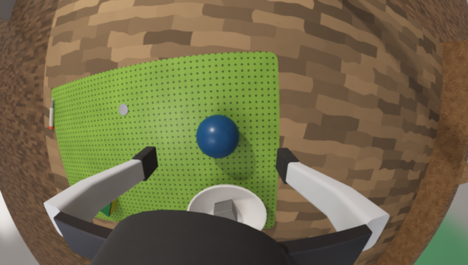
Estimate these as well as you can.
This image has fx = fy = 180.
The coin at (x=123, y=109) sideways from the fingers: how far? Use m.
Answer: 0.198 meters to the left
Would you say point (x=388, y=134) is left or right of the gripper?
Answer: right
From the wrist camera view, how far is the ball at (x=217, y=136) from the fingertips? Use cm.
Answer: roughly 11.6 centimeters
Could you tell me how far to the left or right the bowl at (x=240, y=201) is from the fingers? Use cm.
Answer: 3.3 centimeters to the right
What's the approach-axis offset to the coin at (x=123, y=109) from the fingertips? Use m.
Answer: roughly 0.185 meters
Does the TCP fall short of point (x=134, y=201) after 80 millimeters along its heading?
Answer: yep
